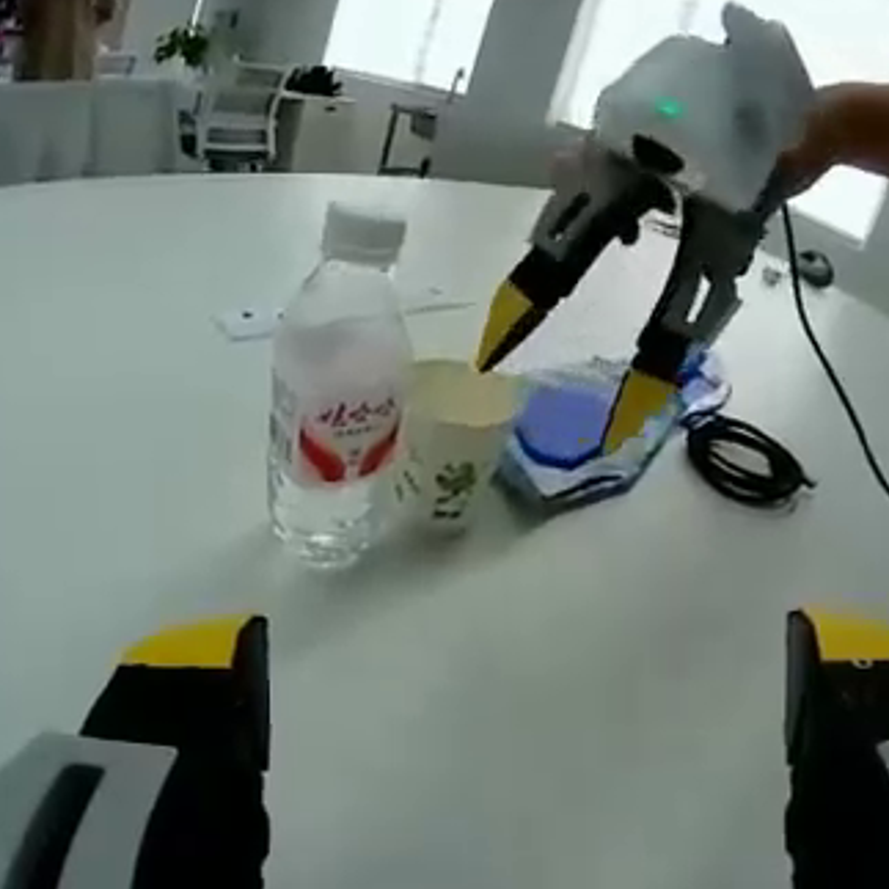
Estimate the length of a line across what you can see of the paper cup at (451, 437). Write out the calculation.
Actual span ≈ 9.0 cm
Edges: (424, 524), (473, 369)
Apparent span = √((473 − 424)² + (524 − 369)²) = 163 px
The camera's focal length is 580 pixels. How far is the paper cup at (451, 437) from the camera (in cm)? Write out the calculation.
Distance from the camera = focal length × actual span / apparent span = 580 × 9.0 / 163 = 32.0 cm
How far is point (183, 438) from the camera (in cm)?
31.3
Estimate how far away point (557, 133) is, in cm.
294.5
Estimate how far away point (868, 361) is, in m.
0.998
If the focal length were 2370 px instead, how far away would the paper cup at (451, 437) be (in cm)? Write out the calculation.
Distance from the camera = focal length × actual span / apparent span = 2370 × 9.0 / 163 = 130.9 cm
